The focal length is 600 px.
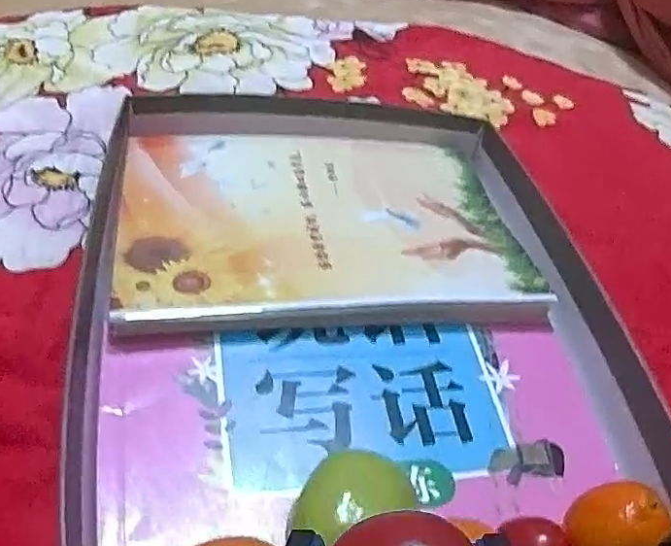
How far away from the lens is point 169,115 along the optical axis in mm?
327

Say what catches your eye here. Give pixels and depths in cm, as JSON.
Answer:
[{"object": "green apple", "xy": [355, 494], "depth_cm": 16.0}, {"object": "shallow grey tray", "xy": [83, 410], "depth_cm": 18.8}]

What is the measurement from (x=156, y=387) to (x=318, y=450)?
0.066 metres

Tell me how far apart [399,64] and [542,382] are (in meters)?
0.292

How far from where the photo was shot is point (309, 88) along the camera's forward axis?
402 mm

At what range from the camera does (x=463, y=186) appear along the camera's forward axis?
344 mm

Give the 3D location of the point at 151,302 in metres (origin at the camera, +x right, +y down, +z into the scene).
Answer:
(-0.073, 0.010, 0.232)

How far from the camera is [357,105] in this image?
1.158ft

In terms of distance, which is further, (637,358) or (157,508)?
(637,358)

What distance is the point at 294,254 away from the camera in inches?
10.71

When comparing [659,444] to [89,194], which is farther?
[89,194]

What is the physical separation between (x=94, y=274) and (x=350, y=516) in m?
0.140

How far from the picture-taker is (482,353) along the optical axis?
0.259 metres

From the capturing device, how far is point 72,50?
38.6 cm

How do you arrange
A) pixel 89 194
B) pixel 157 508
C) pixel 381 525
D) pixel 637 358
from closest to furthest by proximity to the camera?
pixel 381 525, pixel 157 508, pixel 637 358, pixel 89 194

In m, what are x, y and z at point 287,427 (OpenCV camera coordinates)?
(-0.018, 0.056, 0.215)

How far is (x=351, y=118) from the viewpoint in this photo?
354 mm

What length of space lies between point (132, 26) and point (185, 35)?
0.144ft
